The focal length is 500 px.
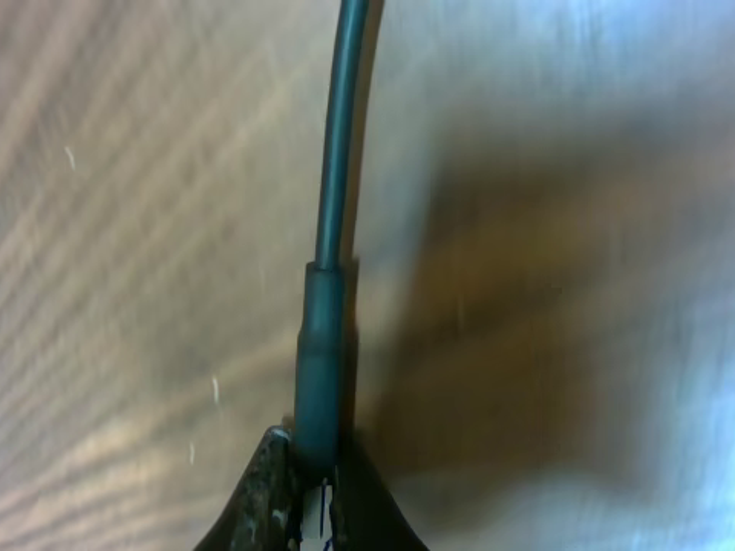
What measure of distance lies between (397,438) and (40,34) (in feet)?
0.365

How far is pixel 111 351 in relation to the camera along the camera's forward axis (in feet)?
0.372

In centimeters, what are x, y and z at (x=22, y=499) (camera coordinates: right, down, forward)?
(-10.2, 6.6, 13.8)

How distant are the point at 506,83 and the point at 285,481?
0.223 ft

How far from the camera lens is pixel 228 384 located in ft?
0.345

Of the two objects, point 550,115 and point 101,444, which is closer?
point 550,115

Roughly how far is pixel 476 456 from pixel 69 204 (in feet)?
0.332

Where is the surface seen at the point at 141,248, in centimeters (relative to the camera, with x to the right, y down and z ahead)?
(-4.9, -0.6, 10.4)

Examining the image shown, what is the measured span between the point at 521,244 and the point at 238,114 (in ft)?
0.181

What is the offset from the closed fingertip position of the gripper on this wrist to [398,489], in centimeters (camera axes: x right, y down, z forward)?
(1.4, 0.8, 0.4)

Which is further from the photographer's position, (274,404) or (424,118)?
(274,404)

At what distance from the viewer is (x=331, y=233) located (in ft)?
0.279

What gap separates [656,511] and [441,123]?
0.073 meters

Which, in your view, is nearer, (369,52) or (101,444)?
(369,52)

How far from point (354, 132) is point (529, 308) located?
0.135ft

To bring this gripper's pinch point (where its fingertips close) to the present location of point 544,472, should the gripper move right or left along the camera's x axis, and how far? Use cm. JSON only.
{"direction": "right", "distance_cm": 3.9}

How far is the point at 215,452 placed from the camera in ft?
0.363

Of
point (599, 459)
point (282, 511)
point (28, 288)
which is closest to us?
point (282, 511)

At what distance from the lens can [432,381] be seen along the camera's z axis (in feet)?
0.299

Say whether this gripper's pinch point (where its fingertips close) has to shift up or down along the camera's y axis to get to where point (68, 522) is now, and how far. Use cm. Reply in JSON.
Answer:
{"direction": "down", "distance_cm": 3.6}

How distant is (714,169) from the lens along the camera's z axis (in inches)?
2.82

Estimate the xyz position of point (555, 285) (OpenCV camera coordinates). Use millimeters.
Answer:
(30, 2, 81)

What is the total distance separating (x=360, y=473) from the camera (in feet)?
0.242

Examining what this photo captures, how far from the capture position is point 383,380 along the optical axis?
9.4cm

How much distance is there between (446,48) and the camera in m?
0.077

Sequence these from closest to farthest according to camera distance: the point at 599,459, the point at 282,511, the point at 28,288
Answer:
the point at 282,511 → the point at 599,459 → the point at 28,288

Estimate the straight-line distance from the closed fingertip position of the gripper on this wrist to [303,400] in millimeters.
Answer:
14
